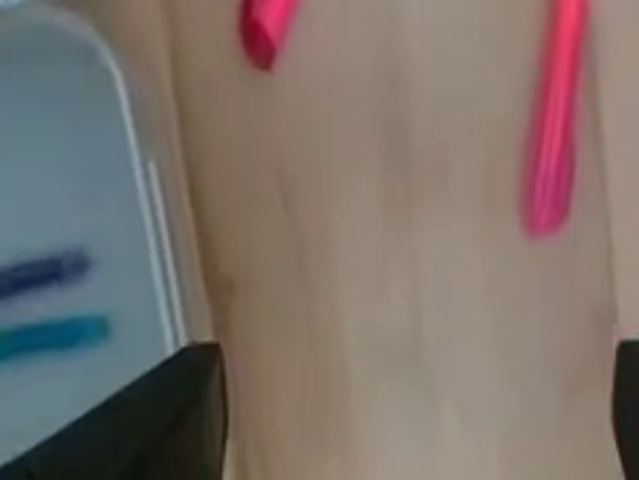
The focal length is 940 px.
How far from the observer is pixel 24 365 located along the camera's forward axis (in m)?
0.322

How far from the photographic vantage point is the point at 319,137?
31.0cm

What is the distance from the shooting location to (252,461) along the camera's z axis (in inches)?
12.94

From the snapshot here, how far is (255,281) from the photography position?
1.044 ft

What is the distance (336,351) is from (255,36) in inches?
4.29

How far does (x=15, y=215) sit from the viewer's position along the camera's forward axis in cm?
31.4

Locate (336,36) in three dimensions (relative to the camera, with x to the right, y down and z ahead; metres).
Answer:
(0.006, -0.067, 0.305)

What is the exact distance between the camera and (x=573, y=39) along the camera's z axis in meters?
0.297

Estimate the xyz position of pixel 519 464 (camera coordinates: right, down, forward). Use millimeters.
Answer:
(70, 78, 328)

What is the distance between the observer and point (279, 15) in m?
0.296

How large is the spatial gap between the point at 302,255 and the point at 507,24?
4.01 inches

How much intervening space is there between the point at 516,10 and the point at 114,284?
16.1 cm

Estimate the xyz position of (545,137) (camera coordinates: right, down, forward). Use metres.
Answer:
(0.073, -0.033, 0.302)

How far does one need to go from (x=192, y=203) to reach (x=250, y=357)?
56mm

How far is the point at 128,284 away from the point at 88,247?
0.72 inches

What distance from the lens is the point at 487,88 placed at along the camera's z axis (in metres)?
0.307

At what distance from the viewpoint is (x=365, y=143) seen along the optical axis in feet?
1.018
